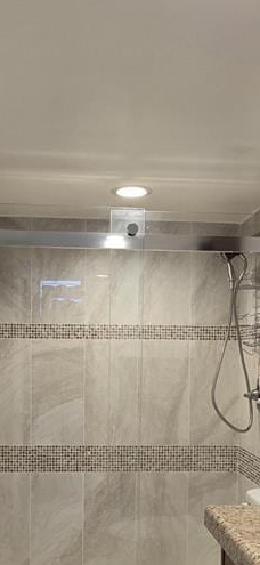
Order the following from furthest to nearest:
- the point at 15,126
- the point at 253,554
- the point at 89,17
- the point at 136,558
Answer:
1. the point at 136,558
2. the point at 15,126
3. the point at 89,17
4. the point at 253,554

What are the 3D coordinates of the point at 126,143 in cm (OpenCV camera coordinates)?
(-2, -53, 247)

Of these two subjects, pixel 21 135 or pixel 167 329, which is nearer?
pixel 21 135

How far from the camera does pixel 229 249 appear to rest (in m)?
2.84

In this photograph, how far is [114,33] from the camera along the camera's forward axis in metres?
1.64

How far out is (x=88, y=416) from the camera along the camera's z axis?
2970 mm

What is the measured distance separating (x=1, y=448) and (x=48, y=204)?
130cm

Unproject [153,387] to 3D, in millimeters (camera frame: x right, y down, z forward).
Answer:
(111, 512, 2876)

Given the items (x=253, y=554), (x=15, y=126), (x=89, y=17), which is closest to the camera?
(x=253, y=554)

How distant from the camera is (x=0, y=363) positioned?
319 cm

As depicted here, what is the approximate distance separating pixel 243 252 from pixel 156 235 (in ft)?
1.34

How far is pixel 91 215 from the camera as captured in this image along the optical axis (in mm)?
2797

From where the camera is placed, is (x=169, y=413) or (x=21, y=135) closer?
(x=21, y=135)

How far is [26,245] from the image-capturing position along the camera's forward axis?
2.78m

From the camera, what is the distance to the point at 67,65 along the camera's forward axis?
1817 millimetres

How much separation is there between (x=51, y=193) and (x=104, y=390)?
1.02 m

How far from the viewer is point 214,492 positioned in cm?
284

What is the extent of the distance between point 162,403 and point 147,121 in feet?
4.25

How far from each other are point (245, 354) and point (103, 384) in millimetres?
704

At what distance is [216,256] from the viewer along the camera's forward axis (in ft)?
9.52

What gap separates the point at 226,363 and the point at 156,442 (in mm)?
507

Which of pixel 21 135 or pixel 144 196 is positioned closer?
pixel 21 135

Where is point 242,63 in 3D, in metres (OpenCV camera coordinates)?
(0.31, -0.60, 1.82)
